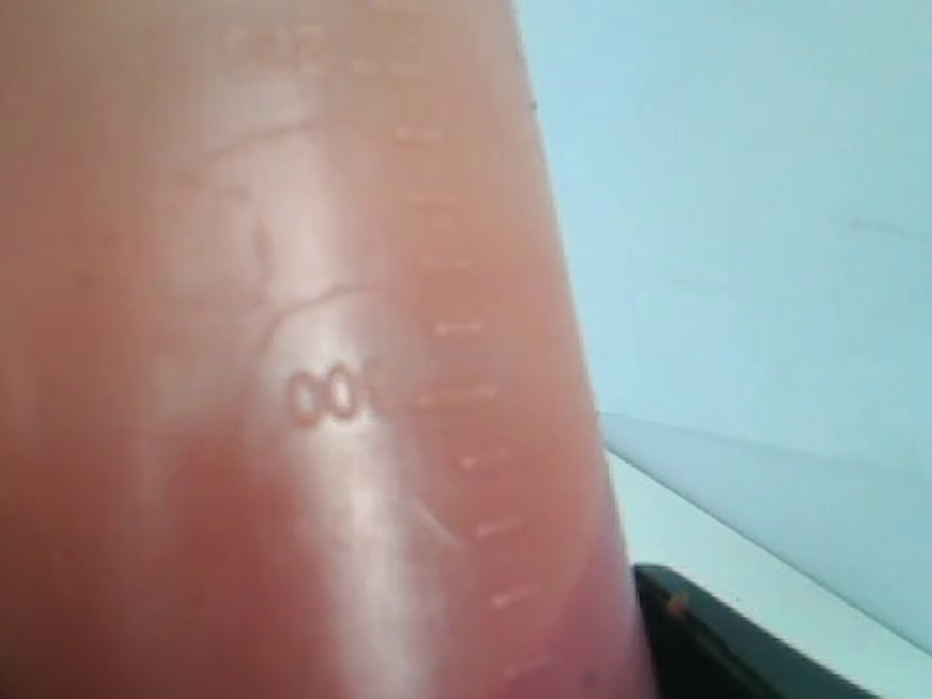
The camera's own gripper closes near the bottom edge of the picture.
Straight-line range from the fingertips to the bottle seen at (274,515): 5 centimeters.
